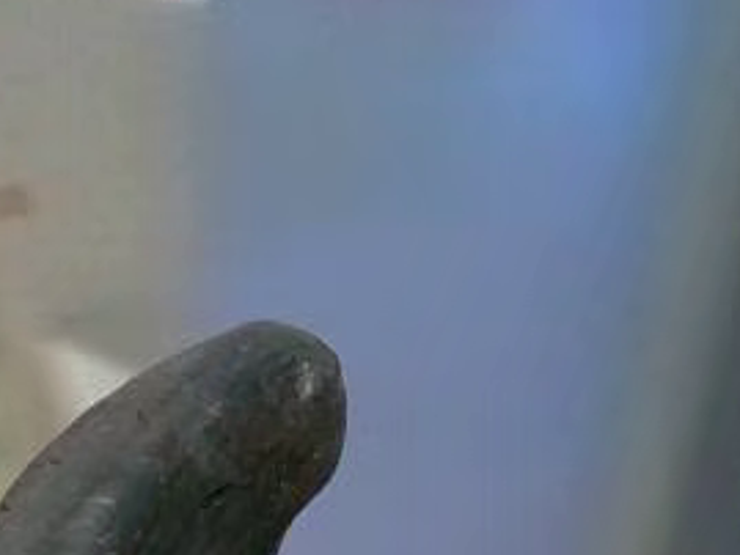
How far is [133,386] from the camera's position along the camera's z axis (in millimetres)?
93

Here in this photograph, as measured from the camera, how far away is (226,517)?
3.16 inches

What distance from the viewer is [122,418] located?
0.082 m

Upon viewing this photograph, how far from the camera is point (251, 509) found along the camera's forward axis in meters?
0.084

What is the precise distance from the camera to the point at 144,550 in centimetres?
7.0

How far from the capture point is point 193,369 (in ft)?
0.292
